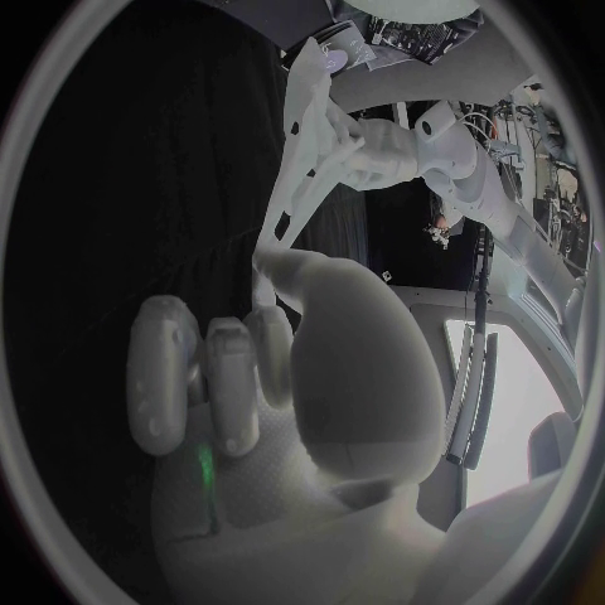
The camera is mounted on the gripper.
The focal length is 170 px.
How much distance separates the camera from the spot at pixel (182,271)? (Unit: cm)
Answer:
Roughly 36.8 centimeters from the viewpoint.
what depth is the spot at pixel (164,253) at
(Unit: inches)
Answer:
Roughly 12.8 inches from the viewpoint.
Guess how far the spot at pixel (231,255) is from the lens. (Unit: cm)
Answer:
Close to 49.7 centimeters.
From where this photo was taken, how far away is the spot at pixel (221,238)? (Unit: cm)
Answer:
The spot at pixel (221,238) sits about 45.9 centimeters away.
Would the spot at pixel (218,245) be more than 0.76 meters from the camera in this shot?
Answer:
No
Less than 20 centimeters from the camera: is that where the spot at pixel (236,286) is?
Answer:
No
